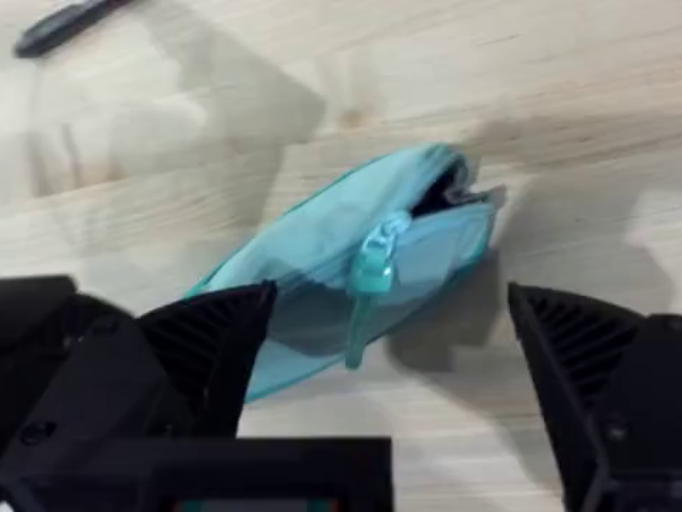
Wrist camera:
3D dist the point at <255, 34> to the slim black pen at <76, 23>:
12.8 cm
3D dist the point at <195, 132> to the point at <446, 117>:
16.2 cm
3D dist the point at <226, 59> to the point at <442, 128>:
14.4 cm
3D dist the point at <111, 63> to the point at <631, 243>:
34.3 cm
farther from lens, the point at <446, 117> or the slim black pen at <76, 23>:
the slim black pen at <76, 23>
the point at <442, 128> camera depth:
29.3 cm
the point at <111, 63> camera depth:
35.7 cm
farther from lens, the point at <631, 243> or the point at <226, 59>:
the point at <226, 59>
